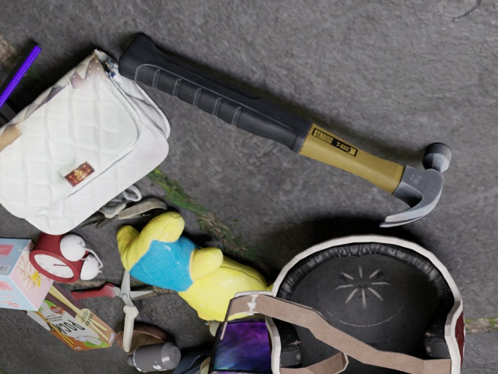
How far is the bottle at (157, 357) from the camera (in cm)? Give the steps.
Edges: (127, 360), (181, 354)
Real size across the line of sight ~ 9.2 cm
Size in pixels = sqrt((181 - 127)**2 + (360 - 354)**2) = 54 px
Focal length ~ 690 px
Depth = focal length * real size / size in pixels = 690 * 9.2 / 54 = 117.6 cm
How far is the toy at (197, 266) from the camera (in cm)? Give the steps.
Edges: (118, 230), (227, 310)
Real size across the line of sight ~ 18.5 cm
Size in pixels = sqrt((227 - 118)**2 + (310 - 230)**2) = 135 px
Depth = focal length * real size / size in pixels = 690 * 18.5 / 135 = 94.6 cm
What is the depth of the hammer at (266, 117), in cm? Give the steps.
Edges: (119, 69), (443, 186)
Real size across the line of sight ~ 33.2 cm
Size in pixels = sqrt((443 - 119)**2 + (186 - 69)**2) = 344 px
Depth = focal length * real size / size in pixels = 690 * 33.2 / 344 = 66.6 cm
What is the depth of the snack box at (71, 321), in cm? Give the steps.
Edges: (47, 293), (111, 346)
Real size across the line of sight ~ 14.9 cm
Size in pixels = sqrt((111 - 47)**2 + (346 - 293)**2) = 83 px
Depth = focal length * real size / size in pixels = 690 * 14.9 / 83 = 123.9 cm
